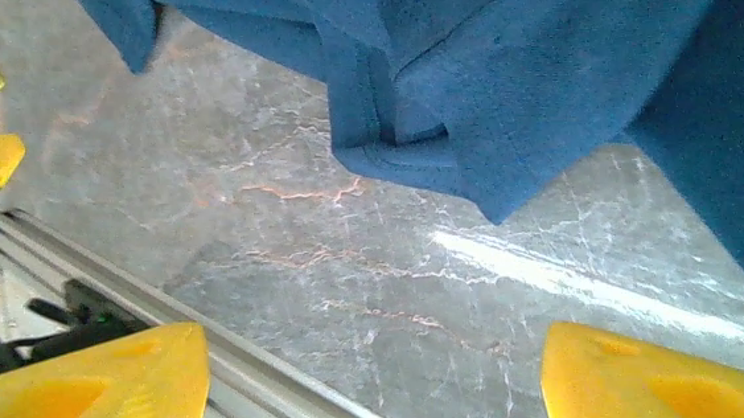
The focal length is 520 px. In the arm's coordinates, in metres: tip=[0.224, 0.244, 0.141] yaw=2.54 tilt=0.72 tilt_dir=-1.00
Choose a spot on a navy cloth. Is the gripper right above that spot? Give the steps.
Navy cloth: at (492, 0)
Spot straight below the gripper: (589, 196)
Offset right in the image ≈ -0.016 m
Offset up in the image ≈ 0.067 m
Image right, in the arm's axes = (cos(yaw), sin(yaw)) = (cos(2.54), sin(2.54)) = (-0.824, 0.566)
Image up, in the arm's axes = (-sin(yaw), cos(yaw)) = (-0.566, -0.824)
Move = offset right · image right + offset up · image up = -0.016 · (-0.824, 0.566) + 0.067 · (-0.566, -0.824) = (-0.025, -0.064) m
New position = tip + move = (0.224, 0.244) + (-0.025, -0.064) = (0.199, 0.180) m
Distance to move = √((-0.025)² + (-0.064)²) = 0.069 m
Lined up (within 0.02 m)? 0.069 ≥ 0.02, so no
